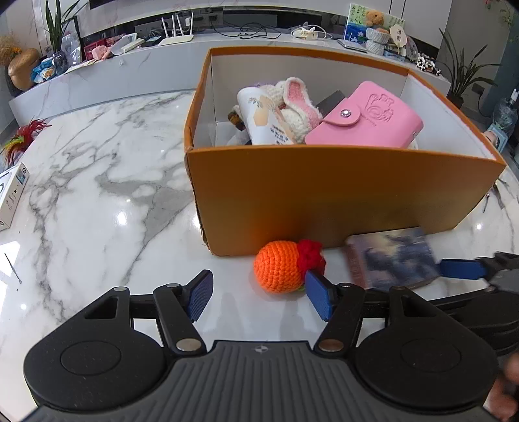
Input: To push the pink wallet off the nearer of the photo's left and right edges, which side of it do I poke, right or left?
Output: left
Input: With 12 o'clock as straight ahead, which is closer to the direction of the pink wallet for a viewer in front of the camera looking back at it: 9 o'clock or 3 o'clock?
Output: 9 o'clock
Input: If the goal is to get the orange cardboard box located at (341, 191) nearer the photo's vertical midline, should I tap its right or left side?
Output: right
